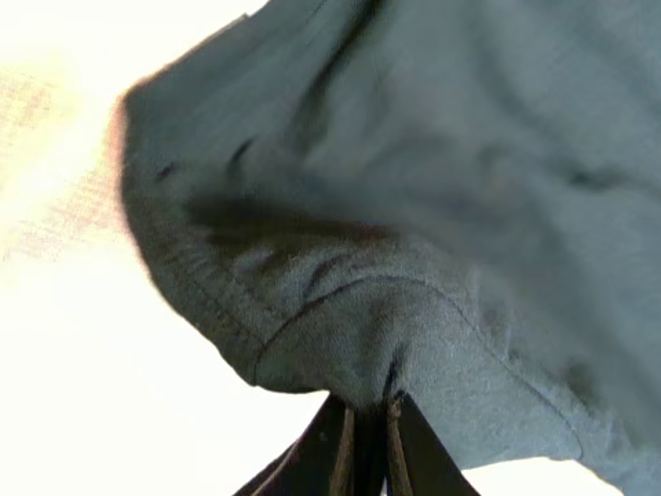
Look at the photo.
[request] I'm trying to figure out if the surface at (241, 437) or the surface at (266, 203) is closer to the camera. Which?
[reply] surface at (266, 203)
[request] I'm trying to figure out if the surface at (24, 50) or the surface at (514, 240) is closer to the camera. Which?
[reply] surface at (24, 50)
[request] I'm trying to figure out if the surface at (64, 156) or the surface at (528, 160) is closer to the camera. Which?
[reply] surface at (64, 156)
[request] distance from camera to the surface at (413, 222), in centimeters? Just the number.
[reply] 25.1
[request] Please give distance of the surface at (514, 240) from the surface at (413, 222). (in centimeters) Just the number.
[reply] 6.7
